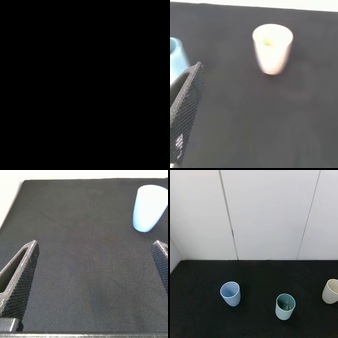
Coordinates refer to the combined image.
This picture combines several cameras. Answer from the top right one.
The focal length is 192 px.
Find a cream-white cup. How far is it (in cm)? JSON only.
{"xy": [271, 48], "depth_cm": 39.4}
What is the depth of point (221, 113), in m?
0.412
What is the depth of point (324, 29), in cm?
59.7
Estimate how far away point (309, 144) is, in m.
0.362
